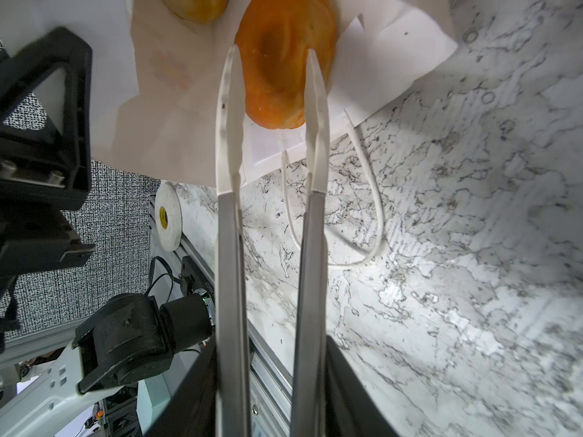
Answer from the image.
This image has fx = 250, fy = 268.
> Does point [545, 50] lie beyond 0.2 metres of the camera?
no
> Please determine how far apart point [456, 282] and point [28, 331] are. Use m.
Roughly 0.759 metres in a straight line.
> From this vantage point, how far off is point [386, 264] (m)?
0.173 metres.
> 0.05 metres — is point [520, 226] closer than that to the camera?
no
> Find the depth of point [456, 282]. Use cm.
About 14.6 centimetres from the camera.
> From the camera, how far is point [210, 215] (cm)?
34.4 centimetres, roughly.
